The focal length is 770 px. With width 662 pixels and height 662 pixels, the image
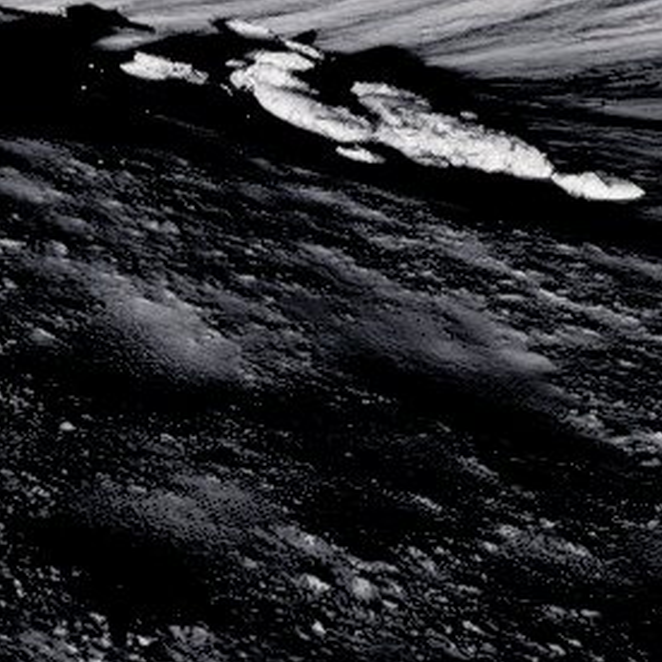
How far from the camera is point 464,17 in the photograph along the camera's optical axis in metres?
42.3

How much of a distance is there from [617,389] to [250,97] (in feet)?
29.2

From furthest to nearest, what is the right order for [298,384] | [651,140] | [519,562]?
1. [651,140]
2. [298,384]
3. [519,562]

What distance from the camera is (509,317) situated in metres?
5.07

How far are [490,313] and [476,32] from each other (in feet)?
119

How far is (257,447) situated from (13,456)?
97 centimetres

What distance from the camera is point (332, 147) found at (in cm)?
890

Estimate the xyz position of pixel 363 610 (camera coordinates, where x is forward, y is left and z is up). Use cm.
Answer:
(254, -9, -87)

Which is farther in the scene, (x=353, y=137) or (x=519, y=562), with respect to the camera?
(x=353, y=137)

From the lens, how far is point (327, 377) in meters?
3.94

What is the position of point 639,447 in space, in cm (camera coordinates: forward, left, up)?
(391, -148, -54)

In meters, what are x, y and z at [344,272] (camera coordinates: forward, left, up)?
(5.17, -0.08, 0.42)

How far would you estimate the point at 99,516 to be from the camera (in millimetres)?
2672

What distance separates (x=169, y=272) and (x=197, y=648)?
2.65 meters

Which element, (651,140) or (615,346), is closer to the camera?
(615,346)

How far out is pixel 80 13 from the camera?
27.1 m

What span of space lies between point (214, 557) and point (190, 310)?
5.99 ft

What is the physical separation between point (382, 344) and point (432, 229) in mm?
2153

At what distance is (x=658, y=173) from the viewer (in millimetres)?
10250

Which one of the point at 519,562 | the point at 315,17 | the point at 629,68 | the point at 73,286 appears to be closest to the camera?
the point at 519,562

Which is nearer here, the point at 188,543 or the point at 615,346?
the point at 188,543

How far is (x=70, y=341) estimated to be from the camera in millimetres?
3647

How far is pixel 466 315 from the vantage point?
5.00m
